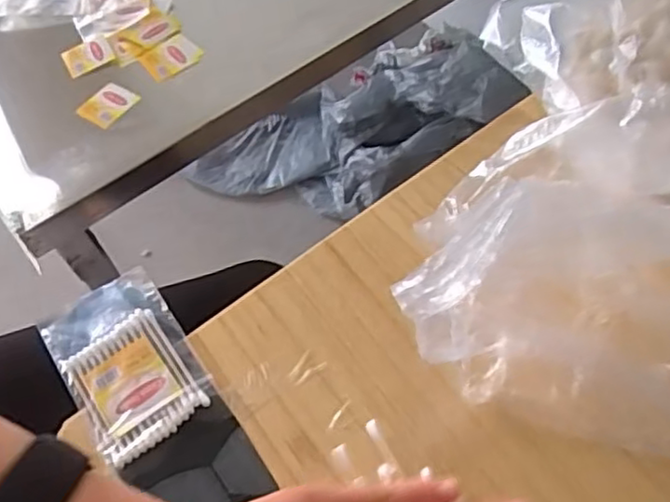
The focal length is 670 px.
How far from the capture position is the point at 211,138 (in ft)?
1.867

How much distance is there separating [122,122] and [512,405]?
397 millimetres

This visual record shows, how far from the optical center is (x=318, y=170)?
1076 mm

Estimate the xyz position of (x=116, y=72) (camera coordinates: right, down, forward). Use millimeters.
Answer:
(-196, -160, 597)

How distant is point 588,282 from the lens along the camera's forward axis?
13.34 inches

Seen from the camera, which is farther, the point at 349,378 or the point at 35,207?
the point at 35,207

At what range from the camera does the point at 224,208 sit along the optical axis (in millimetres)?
1095

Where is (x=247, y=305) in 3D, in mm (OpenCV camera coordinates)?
(-51, 31, 389)

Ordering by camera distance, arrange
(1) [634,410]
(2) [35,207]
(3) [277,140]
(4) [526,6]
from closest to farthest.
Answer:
(1) [634,410] → (4) [526,6] → (2) [35,207] → (3) [277,140]

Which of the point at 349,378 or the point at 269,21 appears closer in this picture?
the point at 349,378

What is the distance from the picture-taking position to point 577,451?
0.325 metres

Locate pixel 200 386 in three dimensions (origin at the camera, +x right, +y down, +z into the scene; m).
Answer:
(-0.072, 0.072, 0.358)

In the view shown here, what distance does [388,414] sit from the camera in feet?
1.127

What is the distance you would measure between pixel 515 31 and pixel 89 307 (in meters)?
0.306

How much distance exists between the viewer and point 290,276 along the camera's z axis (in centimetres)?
39.6

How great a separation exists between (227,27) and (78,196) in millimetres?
221

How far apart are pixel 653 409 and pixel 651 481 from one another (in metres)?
0.033

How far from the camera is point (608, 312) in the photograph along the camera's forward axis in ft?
1.099

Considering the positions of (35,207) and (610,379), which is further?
(35,207)

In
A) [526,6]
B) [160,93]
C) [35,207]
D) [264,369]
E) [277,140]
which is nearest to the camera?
[264,369]

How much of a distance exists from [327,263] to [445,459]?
0.429ft

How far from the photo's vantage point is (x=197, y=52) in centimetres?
59.8

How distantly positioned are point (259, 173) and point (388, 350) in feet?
2.569
